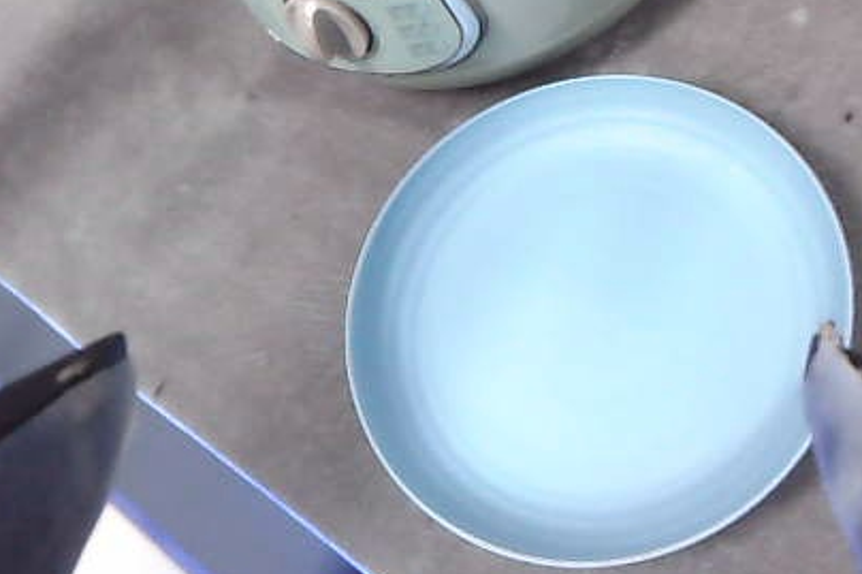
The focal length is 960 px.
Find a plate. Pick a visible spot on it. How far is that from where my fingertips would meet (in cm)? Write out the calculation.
Where the fingertips would meet: at (472, 359), depth: about 13.4 cm
Plate: at (596, 284), depth: about 39.7 cm
Ahead = object depth - fingertip depth = 39.7 - 13.4 = 26.3 cm
Right of the fingertips: about 5.1 cm
Down from the fingertips: about 2.0 cm
Distance = sqrt(ahead^2 + right^2 + down^2) = sqrt(26.3^2 + 5.1^2 + 2.0^2) = 26.9 cm
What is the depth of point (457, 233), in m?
0.429
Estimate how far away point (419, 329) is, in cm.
41.5
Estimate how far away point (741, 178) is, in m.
0.389
